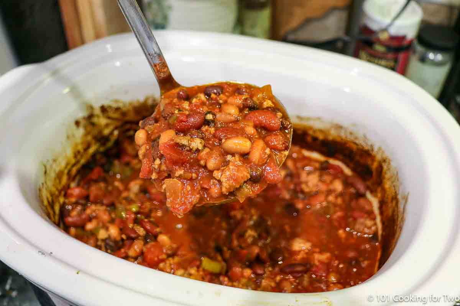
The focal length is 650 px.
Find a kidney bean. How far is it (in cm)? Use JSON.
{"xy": [264, 119], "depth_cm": 35.5}
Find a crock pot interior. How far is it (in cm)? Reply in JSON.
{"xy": [297, 99], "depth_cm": 42.3}
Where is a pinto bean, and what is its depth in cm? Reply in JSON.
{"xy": [237, 145], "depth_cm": 34.1}
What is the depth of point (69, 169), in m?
0.422
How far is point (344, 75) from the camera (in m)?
0.412
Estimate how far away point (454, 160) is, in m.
0.353
